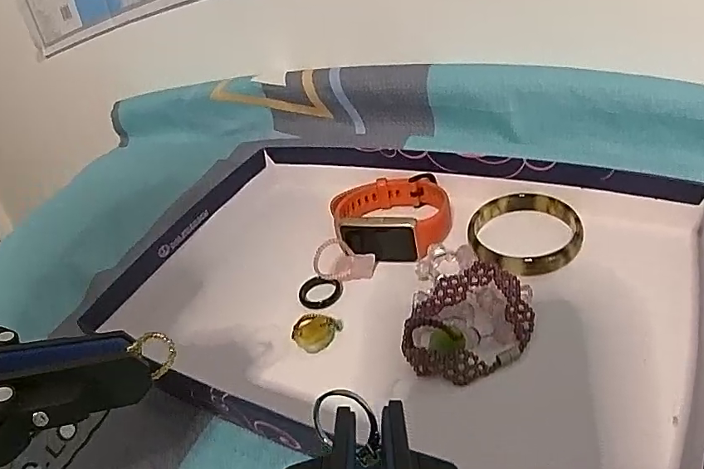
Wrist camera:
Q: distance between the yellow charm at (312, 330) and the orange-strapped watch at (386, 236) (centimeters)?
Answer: 6.3
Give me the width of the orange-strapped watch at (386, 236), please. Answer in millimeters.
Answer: 61
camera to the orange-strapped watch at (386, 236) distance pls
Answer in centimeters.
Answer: 25.9
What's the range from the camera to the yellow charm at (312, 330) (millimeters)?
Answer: 233
